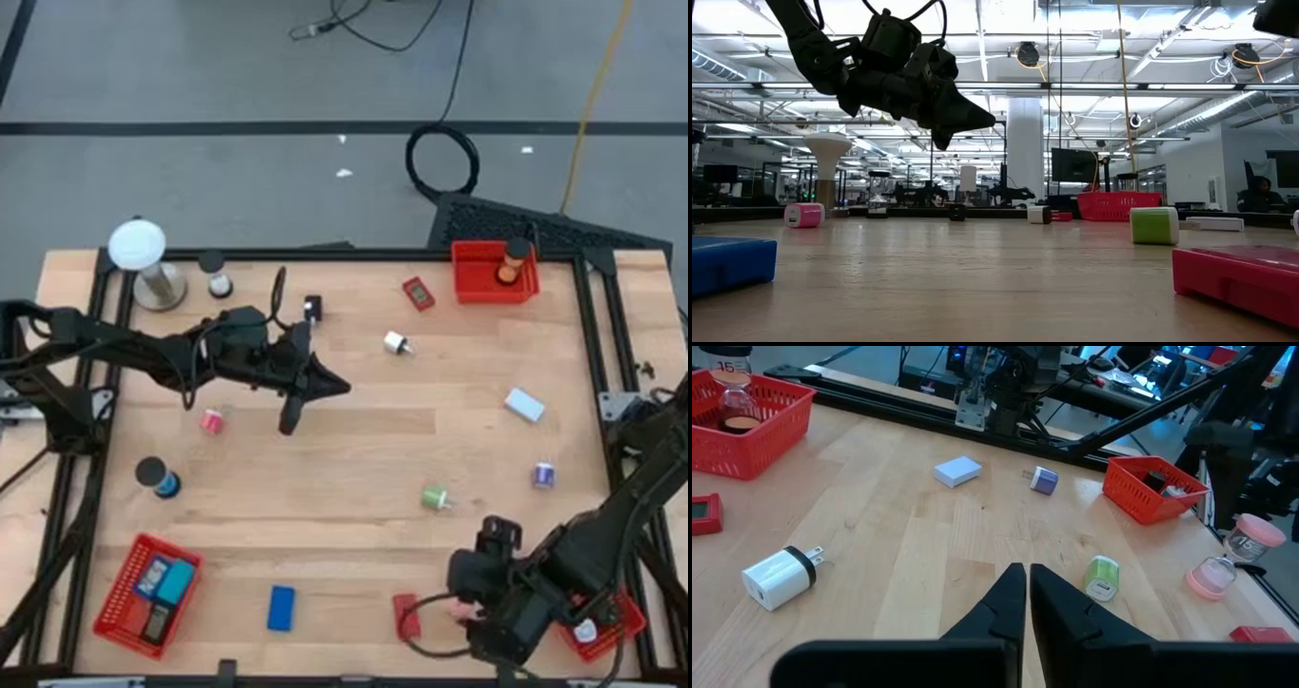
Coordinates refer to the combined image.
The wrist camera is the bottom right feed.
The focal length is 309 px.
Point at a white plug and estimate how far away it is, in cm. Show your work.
Pixel: (782, 574)
Edge pixels: (776, 553), (798, 594)
Apparent size = sqrt((798 - 776)**2 + (594 - 553)**2) = 47 px
Actual size ~ 3.3 cm
Distance from the camera = focal length * actual size / apparent size = 309 * 3.3 / 47 = 21.7 cm
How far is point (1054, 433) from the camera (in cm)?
67.0
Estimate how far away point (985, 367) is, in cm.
50.0
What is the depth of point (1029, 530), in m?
0.370
